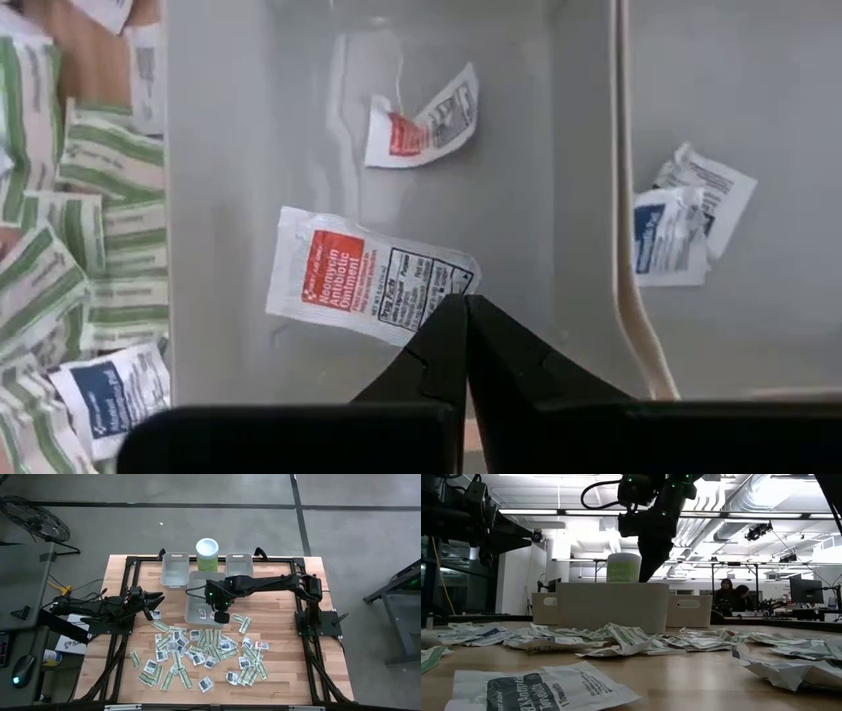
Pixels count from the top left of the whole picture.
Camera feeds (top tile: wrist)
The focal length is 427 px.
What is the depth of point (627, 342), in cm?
13.4
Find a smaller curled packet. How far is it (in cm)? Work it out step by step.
Location: (432, 136)
Endpoints: (366, 142), (478, 101)
Size in pixels = sqrt((478 - 366)^2 + (142 - 101)^2) = 119 px
True size ≈ 5.4 cm
Distance = focal length * true size / size in pixels = 427 * 5.4 / 119 = 19.4 cm
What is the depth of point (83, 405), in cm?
19.7
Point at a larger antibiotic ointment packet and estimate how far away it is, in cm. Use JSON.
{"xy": [372, 274], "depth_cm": 19.4}
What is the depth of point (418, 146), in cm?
19.3
